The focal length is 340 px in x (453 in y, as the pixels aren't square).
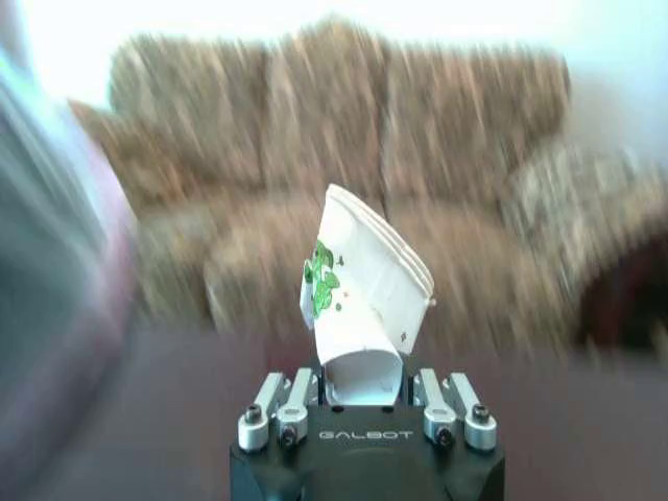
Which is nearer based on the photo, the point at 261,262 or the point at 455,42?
the point at 261,262

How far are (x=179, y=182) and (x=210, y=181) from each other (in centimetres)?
18.4

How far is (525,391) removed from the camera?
0.573 meters

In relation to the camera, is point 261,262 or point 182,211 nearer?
point 261,262

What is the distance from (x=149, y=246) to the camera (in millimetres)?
1074

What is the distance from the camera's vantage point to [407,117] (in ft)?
4.829

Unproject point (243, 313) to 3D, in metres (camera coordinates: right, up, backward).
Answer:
(-0.285, -0.135, -1.042)

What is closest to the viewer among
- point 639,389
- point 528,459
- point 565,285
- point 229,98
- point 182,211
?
point 528,459

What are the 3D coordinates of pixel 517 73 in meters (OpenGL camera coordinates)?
(0.753, 0.567, -1.406)

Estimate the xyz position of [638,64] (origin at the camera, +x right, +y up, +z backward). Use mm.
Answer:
(1458, 690, -1632)

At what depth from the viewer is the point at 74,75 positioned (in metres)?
1.871

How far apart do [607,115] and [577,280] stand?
45.78 inches

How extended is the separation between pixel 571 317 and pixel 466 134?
2.344 ft

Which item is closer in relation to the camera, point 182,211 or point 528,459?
point 528,459

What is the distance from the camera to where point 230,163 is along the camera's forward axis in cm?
155.5

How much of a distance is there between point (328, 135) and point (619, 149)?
147.0 cm

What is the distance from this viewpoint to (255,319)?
1.043 metres

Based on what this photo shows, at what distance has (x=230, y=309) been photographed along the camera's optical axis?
1.045 m

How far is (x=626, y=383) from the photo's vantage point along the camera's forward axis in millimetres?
594

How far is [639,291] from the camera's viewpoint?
972 mm

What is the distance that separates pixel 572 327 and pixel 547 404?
21.80 inches

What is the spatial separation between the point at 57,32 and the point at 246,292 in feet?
5.765

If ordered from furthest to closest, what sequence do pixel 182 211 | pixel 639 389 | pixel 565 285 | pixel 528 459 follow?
1. pixel 182 211
2. pixel 565 285
3. pixel 639 389
4. pixel 528 459
